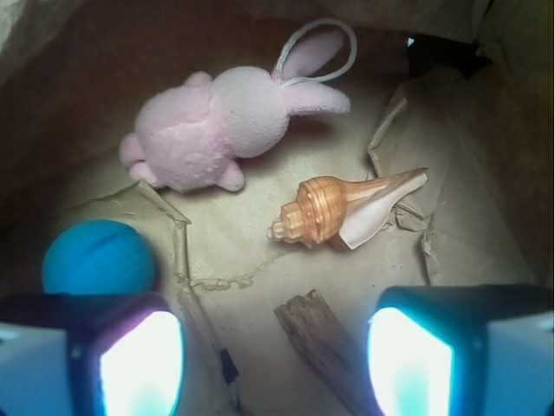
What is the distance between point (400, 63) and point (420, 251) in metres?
0.10

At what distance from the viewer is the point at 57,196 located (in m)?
0.14

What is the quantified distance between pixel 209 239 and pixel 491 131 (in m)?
0.15

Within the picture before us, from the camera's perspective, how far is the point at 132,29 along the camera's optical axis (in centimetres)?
9.9

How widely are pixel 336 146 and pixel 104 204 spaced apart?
0.12 m

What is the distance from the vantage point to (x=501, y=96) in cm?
12.9

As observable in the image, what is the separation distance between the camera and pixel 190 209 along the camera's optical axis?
0.471ft

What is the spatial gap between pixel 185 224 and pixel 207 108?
0.185 ft

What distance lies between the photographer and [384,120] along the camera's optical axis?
0.14 m

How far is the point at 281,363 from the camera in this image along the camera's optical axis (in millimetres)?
128

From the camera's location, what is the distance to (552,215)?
0.13m

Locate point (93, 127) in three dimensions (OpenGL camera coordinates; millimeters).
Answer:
(-77, 38, -126)

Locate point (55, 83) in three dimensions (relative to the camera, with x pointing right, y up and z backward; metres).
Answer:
(-0.077, 0.047, -0.098)

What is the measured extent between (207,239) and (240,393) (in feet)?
0.24

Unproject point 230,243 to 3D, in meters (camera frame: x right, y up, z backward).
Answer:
(-0.016, -0.016, -0.140)

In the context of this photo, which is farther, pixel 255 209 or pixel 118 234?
pixel 255 209

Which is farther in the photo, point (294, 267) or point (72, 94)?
point (294, 267)

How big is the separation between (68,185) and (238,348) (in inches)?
4.47

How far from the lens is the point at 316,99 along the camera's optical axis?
12.4 centimetres

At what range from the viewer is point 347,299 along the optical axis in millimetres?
135
